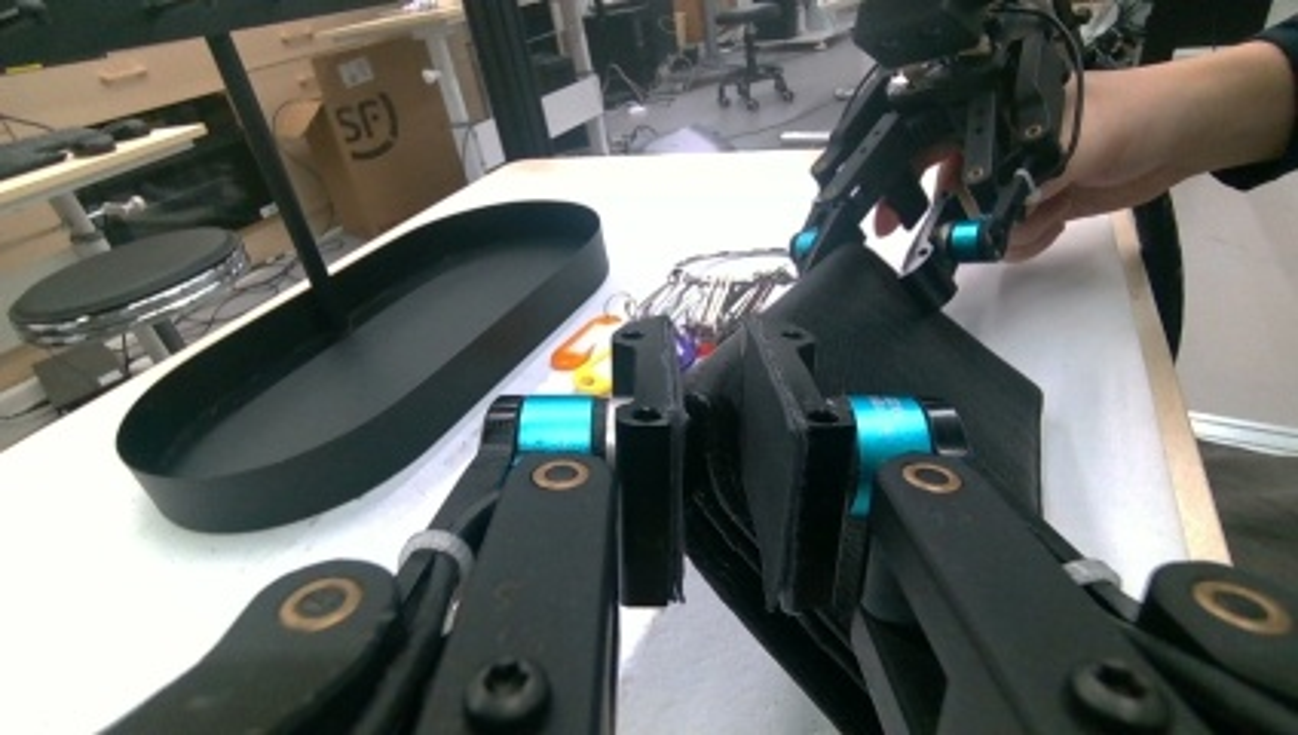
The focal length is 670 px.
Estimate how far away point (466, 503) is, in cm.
7.6
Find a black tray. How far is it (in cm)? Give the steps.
Pixel: (289, 418)
Edges: (154, 499), (597, 232)
Size in pixels = √((597 − 154)² + (499 − 232)²) = 517 px
Physical size ≈ 28.0 cm
Depth = focal length × physical size ÷ size in pixels = 670 × 28.0 ÷ 517 = 36.3 cm
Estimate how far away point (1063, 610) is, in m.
0.053
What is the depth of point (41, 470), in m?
0.332
